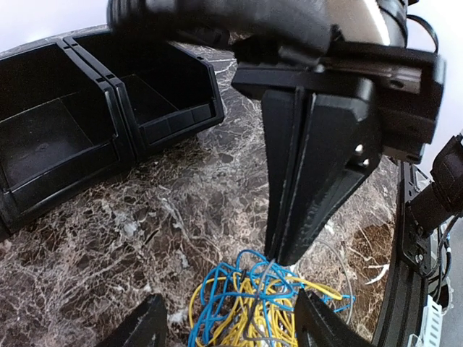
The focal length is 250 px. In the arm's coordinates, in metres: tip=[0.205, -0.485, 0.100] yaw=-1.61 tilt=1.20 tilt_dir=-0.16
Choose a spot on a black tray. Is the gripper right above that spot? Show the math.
Black tray: at (166, 87)
Spot straight below the gripper: (200, 326)
Offset right in the picture ≈ -0.065 m
Offset up in the picture ≈ 0.267 m
Picture right, in the arm's axes = (cos(yaw), sin(yaw)) = (cos(-1.61), sin(-1.61)) = (-0.039, -0.999)
Picture up, in the arm's axes = (-sin(yaw), cos(yaw)) = (0.999, -0.039)
Move = offset right · picture right + offset up · picture up = -0.065 · (-0.039, -0.999) + 0.267 · (0.999, -0.039) = (0.269, 0.055) m
Target = tip + move = (0.205, -0.485) + (0.269, 0.055) = (0.474, -0.430) m
Distance to move = √(0.269² + 0.055²) = 0.275 m
Lined up (within 0.02 m)? 0.275 ≥ 0.02, so no
